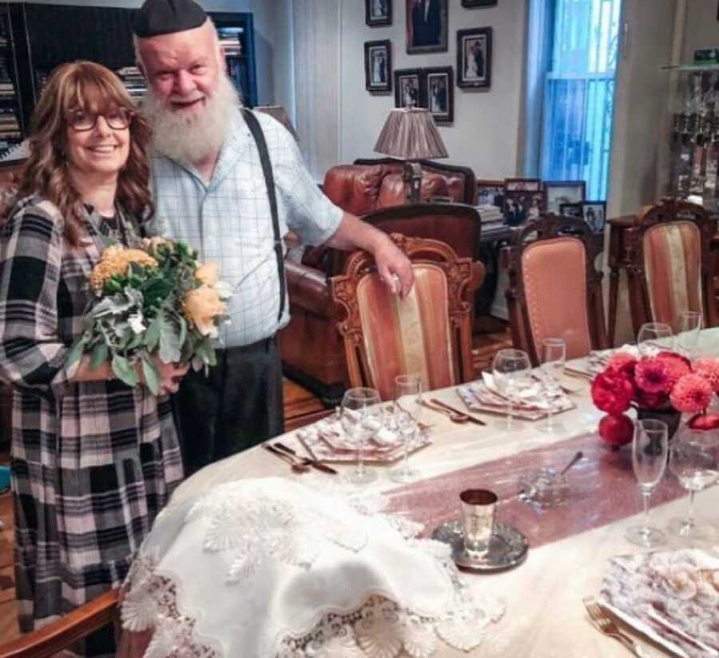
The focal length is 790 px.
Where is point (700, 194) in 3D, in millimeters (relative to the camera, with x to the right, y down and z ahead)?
(1594, -630, 3680)

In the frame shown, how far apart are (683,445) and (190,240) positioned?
47.8 inches

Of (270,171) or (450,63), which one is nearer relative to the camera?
(270,171)

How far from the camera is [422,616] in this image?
0.94m

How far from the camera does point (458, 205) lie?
356 cm

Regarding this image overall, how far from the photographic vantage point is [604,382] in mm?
1488

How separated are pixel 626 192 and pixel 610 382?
8.80 feet

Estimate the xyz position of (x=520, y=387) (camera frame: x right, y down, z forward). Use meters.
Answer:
(0.35, 0.13, 1.73)

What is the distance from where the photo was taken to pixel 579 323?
2344 mm

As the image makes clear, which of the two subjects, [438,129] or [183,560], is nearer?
[183,560]

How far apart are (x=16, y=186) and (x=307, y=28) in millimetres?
5226

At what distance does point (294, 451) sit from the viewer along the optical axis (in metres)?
1.51

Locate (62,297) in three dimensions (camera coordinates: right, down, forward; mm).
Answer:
(-590, -63, 1563)

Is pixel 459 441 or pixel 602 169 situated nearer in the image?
pixel 459 441

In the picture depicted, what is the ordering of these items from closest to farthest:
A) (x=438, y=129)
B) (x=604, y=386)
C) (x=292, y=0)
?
1. (x=604, y=386)
2. (x=438, y=129)
3. (x=292, y=0)

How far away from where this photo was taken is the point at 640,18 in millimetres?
3717

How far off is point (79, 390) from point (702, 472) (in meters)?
1.17

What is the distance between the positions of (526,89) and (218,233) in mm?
3341

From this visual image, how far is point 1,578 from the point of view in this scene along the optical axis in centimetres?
234

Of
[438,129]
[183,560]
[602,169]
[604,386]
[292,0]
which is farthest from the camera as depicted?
[292,0]

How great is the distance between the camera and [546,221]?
2295 millimetres

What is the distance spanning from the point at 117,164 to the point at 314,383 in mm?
2255

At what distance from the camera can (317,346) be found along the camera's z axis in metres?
3.66
